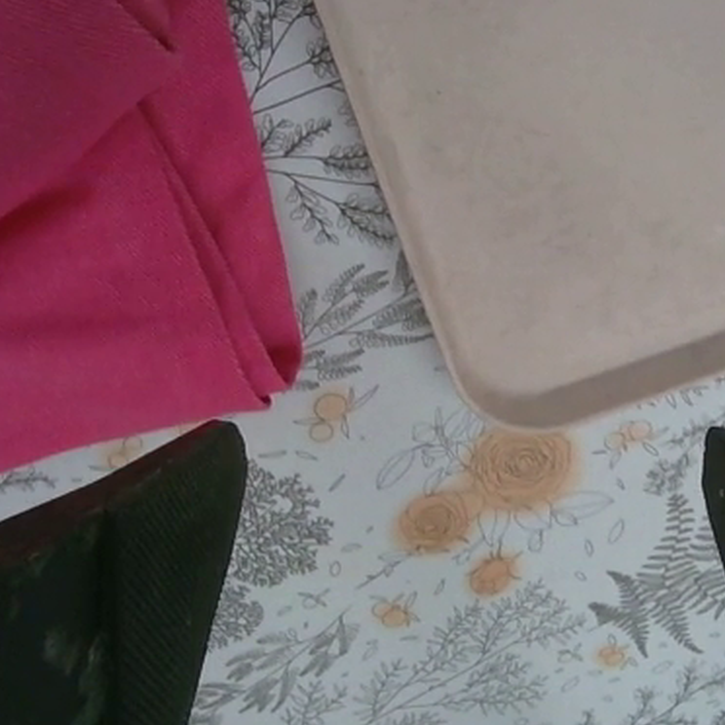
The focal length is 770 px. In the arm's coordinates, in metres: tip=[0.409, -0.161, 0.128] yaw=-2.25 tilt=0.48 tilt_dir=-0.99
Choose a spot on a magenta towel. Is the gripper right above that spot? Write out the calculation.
Magenta towel: pixel (24, 168)
Going straight down, the gripper lands at: (422, 274)
Error right in the image ≈ -0.099 m
Error up in the image ≈ 0.043 m
Image right, in the arm's axes = (cos(yaw), sin(yaw)) = (cos(-2.25), sin(-2.25)) = (-0.628, -0.778)
Image up, in the arm's axes = (-sin(yaw), cos(yaw)) = (0.778, -0.628)
Move = error right · image right + error up · image up = -0.099 · (-0.628, -0.778) + 0.043 · (0.778, -0.628) = (0.096, 0.050) m
Goal = tip + move = (0.409, -0.161) + (0.096, 0.050) = (0.505, -0.111) m
Distance to move = √(0.096² + 0.050²) = 0.108 m
Lined up (within 0.02 m)? 0.108 ≥ 0.02, so no
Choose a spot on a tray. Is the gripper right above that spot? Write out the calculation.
Tray: pixel (667, 129)
Going straight down, the gripper lands at: (422, 274)
Error right in the image ≈ 0.081 m
Error up in the image ≈ 0.042 m
Image right, in the arm's axes = (cos(yaw), sin(yaw)) = (cos(-2.25), sin(-2.25)) = (-0.628, -0.778)
Image up, in the arm's axes = (-sin(yaw), cos(yaw)) = (0.778, -0.628)
Move = error right · image right + error up · image up = 0.081 · (-0.628, -0.778) + 0.042 · (0.778, -0.628) = (-0.018, -0.089) m
Goal = tip + move = (0.409, -0.161) + (-0.018, -0.089) = (0.391, -0.250) m
Distance to move = √((-0.018)² + (-0.089)²) = 0.091 m
Lined up (within 0.02 m)? 0.091 ≥ 0.02, so no
